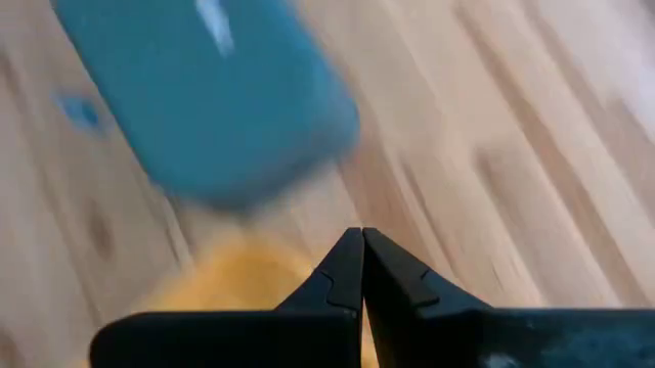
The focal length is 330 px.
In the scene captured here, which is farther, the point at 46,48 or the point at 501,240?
the point at 46,48

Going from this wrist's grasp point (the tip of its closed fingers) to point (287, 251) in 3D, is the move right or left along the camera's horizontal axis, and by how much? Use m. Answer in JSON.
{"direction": "left", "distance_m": 0.046}

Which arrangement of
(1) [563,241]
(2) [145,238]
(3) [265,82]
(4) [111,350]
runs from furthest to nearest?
1. (2) [145,238]
2. (1) [563,241]
3. (3) [265,82]
4. (4) [111,350]

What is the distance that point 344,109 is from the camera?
0.254 meters

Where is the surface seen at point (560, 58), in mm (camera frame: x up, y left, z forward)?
(91, -164, 240)

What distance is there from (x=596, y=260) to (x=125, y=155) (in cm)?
36.0

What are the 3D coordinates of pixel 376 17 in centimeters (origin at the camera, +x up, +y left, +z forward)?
(13.0, -3.3, 26.0)

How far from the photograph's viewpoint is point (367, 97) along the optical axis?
0.254 m

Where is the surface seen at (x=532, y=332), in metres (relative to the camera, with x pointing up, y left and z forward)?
(-0.016, -0.021, 0.035)

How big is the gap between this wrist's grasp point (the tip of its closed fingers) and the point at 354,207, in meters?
0.137

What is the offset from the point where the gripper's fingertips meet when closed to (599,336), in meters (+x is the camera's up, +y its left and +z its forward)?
(0.002, -0.018, -0.074)

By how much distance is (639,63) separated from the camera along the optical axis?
233 millimetres

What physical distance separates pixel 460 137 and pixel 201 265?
0.711 ft

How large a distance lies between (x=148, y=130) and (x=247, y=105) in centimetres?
5.8

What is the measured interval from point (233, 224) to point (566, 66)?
271 millimetres

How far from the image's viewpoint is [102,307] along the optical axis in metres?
0.259

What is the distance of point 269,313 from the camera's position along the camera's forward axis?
0.035m

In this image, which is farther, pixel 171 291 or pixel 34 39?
pixel 34 39

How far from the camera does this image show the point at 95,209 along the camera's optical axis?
0.881 feet

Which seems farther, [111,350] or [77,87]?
[77,87]

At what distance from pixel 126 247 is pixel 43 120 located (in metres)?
0.138

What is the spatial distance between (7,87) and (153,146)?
224 millimetres

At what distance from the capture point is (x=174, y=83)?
0.187 m

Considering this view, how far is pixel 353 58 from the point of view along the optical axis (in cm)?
25.8

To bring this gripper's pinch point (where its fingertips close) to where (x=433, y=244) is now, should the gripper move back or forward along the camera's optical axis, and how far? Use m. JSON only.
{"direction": "forward", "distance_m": 0.129}

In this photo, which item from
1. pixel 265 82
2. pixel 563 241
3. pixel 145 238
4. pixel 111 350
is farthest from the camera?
pixel 145 238

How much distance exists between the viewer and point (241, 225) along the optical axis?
0.254 metres
